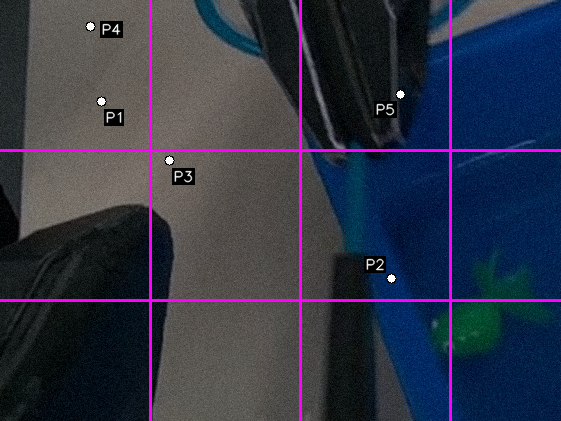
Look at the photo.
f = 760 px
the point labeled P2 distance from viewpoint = 0.197 meters.
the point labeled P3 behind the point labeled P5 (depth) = 0.257 meters.
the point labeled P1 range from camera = 0.411 meters.
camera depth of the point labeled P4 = 0.455 meters.
